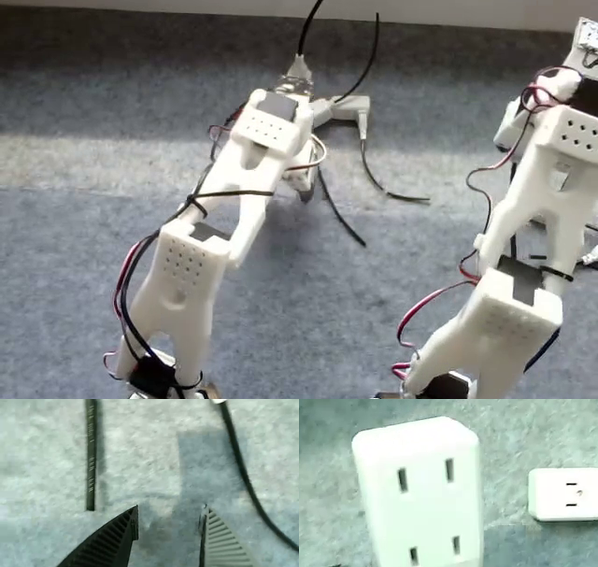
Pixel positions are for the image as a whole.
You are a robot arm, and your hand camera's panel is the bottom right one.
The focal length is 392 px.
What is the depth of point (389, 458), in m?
0.10
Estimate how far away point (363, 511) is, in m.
0.24
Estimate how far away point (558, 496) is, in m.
0.23
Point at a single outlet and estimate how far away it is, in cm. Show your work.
Location: (575, 495)
Opposite edges: (581, 468), (581, 520)
Size in the image = 520 - 468 = 52 px
Real size ≈ 3.0 cm
Distance from the camera = focal length × real size / size in the image = 392 × 3.0 / 52 = 22.6 cm
